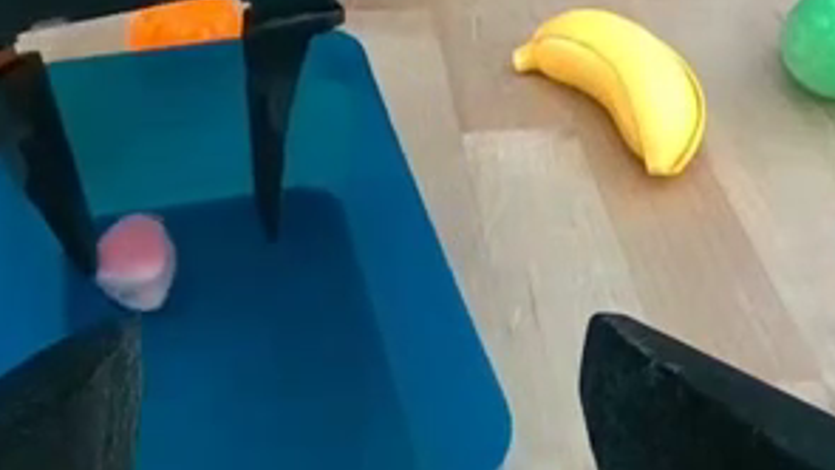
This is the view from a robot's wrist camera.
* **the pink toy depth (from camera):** 0.30 m
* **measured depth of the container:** 0.28 m
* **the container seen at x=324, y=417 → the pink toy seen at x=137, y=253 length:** 0.08 m
